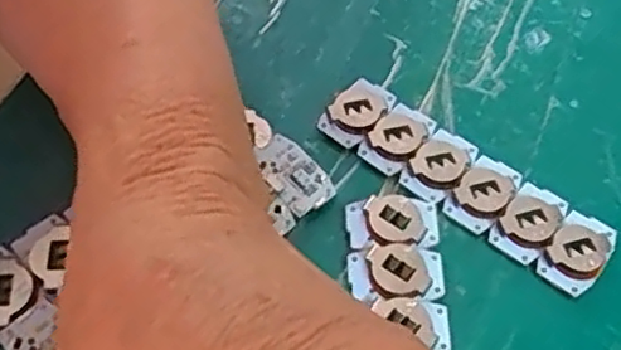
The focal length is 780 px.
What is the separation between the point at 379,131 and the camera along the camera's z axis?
27.6 centimetres

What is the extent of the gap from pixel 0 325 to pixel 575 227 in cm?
18.0

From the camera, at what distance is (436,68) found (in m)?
0.302

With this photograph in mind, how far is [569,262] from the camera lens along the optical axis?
250mm

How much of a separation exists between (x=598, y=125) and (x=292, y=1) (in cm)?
13.2

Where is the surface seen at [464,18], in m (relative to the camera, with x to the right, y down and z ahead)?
(0.064, -0.065, 0.318)

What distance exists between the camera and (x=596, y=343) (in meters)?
0.240

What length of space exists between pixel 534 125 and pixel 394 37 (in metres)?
0.067

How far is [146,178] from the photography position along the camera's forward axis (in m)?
0.170

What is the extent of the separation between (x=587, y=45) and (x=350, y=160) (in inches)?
4.56

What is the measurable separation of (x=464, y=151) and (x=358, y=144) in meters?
0.038

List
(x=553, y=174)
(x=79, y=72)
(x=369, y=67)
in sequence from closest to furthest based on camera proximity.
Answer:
(x=79, y=72), (x=553, y=174), (x=369, y=67)

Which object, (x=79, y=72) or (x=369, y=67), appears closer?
(x=79, y=72)

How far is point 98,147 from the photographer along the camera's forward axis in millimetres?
181

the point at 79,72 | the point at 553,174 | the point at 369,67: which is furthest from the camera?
the point at 369,67

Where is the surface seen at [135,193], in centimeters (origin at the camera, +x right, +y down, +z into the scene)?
(-3.7, 0.4, 16.8)

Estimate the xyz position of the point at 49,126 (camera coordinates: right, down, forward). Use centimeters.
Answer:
(-9.1, -1.7, 27.8)

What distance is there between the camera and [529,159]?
0.911ft

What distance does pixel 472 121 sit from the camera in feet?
0.949

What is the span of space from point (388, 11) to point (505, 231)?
0.367ft

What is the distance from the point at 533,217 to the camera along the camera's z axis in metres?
0.258
